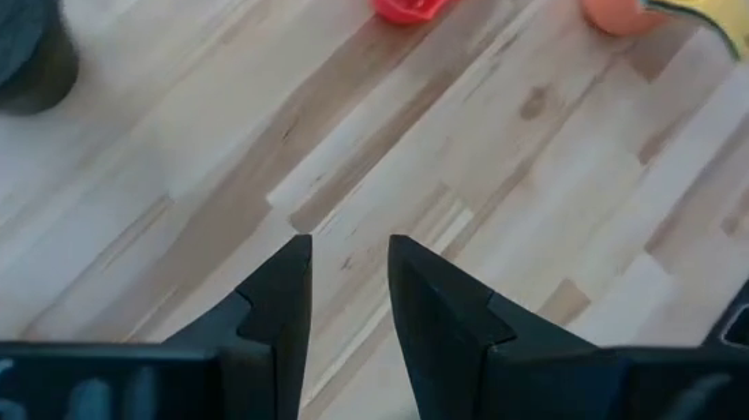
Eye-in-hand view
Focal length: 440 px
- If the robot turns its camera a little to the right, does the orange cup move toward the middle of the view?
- Yes
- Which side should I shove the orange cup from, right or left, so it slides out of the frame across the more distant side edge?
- Right
